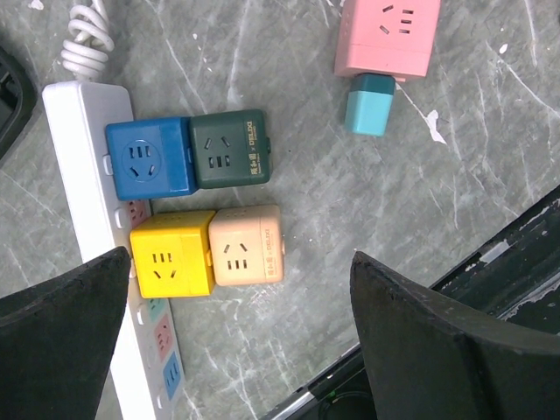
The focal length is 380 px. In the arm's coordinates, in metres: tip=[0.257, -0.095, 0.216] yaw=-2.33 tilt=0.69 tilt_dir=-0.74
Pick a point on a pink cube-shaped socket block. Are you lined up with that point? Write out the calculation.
Pink cube-shaped socket block: pixel (388, 26)
Spot straight below the gripper: (253, 186)
Gap right in the image: about 0.095 m
Gap up in the image: about 0.123 m
Image right, in the arm's axes = (cos(yaw), sin(yaw)) = (cos(-2.33), sin(-2.33)) = (-0.688, -0.725)
Image up, in the arm's axes = (-sin(yaw), cos(yaw)) = (0.725, -0.688)
Move = gap right * image right + gap up * image up = 0.095 * (-0.688, -0.725) + 0.123 * (0.725, -0.688) = (0.024, -0.153) m
Goal = tip + move = (0.257, -0.095) + (0.024, -0.153) = (0.281, -0.248) m
Length of the move = sqrt(0.024^2 + (-0.153)^2) = 0.155 m
Lined up (within 0.02 m)? 0.155 >= 0.02, so no
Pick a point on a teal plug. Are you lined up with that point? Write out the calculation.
Teal plug: pixel (373, 87)
Spot straight below the gripper: (253, 186)
Gap right in the image: about 0.090 m
Gap up in the image: about 0.084 m
Image right, in the arm's axes = (cos(yaw), sin(yaw)) = (cos(-2.33), sin(-2.33)) = (-0.688, -0.725)
Image up, in the arm's axes = (-sin(yaw), cos(yaw)) = (0.725, -0.688)
Move = gap right * image right + gap up * image up = 0.090 * (-0.688, -0.725) + 0.084 * (0.725, -0.688) = (-0.001, -0.123) m
Goal = tip + move = (0.257, -0.095) + (-0.001, -0.123) = (0.256, -0.218) m
Length of the move = sqrt((-0.001)^2 + (-0.123)^2) = 0.123 m
Lined up (within 0.02 m)? 0.123 >= 0.02, so no
